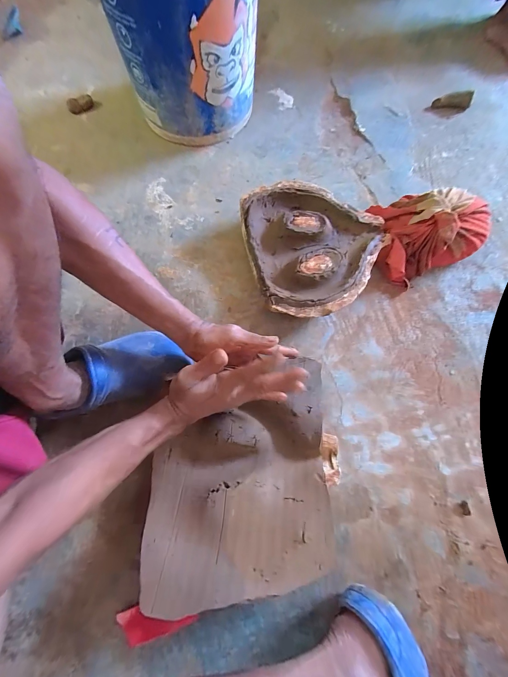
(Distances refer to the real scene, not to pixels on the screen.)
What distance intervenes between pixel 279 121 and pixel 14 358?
73.1 cm

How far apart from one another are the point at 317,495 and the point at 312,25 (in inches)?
43.11

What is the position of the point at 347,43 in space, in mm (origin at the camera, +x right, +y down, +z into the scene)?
(242, -768, 699)

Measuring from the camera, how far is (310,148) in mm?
625

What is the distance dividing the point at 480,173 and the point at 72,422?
96.8 cm

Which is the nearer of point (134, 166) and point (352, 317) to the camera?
point (352, 317)

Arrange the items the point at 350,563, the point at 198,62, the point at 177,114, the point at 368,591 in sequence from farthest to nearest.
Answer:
the point at 177,114, the point at 198,62, the point at 350,563, the point at 368,591

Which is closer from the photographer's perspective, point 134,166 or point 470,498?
point 470,498

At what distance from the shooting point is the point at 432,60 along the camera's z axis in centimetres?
70.8

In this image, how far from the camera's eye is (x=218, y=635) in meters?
0.381

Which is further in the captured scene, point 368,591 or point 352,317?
point 352,317

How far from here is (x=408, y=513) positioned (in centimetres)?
42.5

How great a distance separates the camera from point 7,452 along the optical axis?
342 mm

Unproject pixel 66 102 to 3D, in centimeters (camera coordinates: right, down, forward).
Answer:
(-45.7, -57.6, 65.3)

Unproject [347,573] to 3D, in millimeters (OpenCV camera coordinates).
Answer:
(140, 353, 403)

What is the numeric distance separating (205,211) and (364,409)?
50.8cm

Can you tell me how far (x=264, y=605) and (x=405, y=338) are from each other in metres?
0.490

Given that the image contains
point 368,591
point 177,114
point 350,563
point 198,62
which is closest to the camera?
point 368,591

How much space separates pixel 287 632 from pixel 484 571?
1.003 ft

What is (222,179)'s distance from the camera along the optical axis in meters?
0.594

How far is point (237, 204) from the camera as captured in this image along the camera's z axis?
22.52 inches

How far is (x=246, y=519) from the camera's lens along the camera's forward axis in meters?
0.365

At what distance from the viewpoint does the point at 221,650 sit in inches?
14.71
